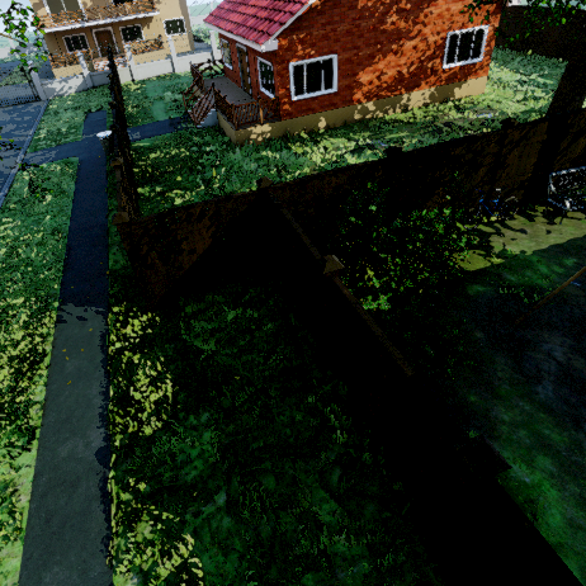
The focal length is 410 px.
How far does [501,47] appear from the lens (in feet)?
79.7

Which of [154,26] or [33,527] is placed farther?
[154,26]

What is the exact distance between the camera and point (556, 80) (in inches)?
754

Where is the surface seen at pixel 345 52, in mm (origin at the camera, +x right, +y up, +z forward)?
(2015, 9504, 15414)

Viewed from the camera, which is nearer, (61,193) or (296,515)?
(296,515)

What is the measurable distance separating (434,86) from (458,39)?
194 cm

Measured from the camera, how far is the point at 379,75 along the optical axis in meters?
16.5

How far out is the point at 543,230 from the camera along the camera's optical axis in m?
10.6

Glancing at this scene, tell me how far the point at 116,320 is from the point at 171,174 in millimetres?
7561

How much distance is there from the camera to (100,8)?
3216 centimetres

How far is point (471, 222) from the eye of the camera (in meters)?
11.0

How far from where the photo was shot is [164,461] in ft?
21.8

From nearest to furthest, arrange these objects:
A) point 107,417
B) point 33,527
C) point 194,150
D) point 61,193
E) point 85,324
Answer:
point 33,527 < point 107,417 < point 85,324 < point 61,193 < point 194,150

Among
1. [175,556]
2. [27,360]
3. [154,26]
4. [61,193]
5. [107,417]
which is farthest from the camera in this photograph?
[154,26]

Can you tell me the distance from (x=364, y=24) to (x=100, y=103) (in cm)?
1760

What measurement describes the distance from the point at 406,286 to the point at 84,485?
665 cm

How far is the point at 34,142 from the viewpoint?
64.5ft

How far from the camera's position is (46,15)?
29.0 meters

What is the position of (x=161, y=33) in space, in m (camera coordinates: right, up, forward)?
(-12.39, 24.42, 35.07)

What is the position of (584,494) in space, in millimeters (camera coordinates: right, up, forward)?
(3773, -2591, 5976)

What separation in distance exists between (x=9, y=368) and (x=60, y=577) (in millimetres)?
4550

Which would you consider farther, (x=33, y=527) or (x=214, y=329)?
(x=214, y=329)

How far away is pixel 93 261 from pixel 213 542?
8134mm
